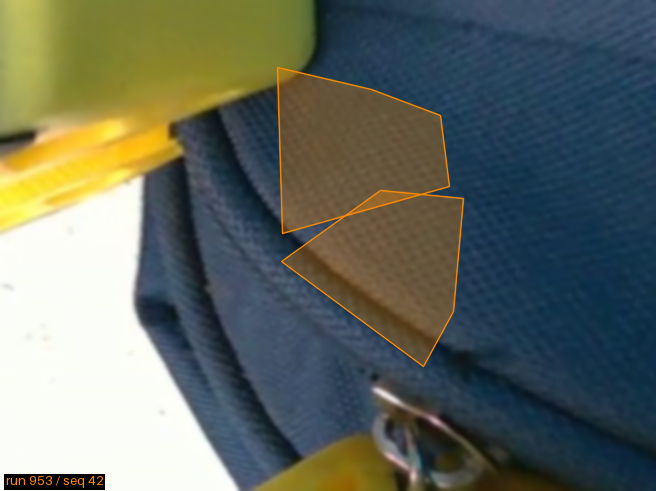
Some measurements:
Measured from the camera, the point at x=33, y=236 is 252 mm away.
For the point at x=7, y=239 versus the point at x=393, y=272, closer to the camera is the point at x=393, y=272.
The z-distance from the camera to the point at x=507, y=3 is 79 mm.
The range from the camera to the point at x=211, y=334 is 113 mm.
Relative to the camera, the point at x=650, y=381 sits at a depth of 65 mm.
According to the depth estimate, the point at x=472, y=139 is 79 mm from the camera.
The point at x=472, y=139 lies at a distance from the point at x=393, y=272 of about 15 mm.
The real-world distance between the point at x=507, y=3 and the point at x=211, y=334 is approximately 57 mm.
